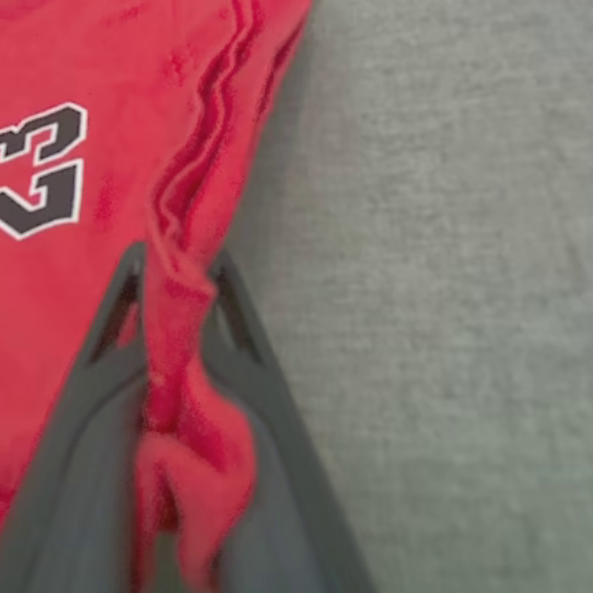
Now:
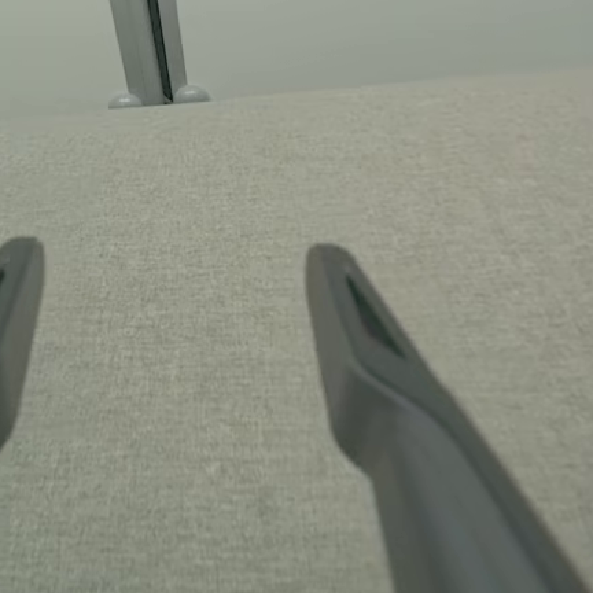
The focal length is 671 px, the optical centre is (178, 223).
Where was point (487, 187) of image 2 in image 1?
out of view
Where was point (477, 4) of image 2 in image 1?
out of view
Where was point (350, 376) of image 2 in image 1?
on the gripper
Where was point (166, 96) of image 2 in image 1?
out of view
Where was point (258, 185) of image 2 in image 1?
out of view
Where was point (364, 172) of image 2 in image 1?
out of view
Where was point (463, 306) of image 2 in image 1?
out of view
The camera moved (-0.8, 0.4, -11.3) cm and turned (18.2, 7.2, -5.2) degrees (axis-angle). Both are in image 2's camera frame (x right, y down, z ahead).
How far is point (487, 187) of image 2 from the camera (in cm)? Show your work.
In image 1: out of view, so can't triangulate
Estimated depth ≈ 28.2 cm
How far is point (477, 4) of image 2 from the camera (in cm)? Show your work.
In image 1: out of view, so can't triangulate
Estimated depth ≈ 62.3 cm
